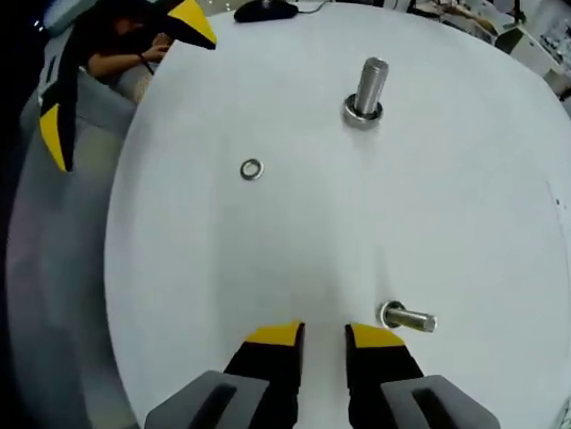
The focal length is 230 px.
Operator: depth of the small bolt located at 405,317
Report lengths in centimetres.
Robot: 10.3 cm
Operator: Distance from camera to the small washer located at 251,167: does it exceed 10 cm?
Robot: Yes
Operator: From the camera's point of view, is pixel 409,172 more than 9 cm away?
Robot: Yes
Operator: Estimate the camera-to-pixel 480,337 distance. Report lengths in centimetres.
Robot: 11.6 cm
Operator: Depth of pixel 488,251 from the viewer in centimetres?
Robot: 13.9 cm
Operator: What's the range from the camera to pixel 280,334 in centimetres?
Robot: 8.9 cm
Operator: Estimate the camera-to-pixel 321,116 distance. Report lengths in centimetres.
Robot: 19.1 cm
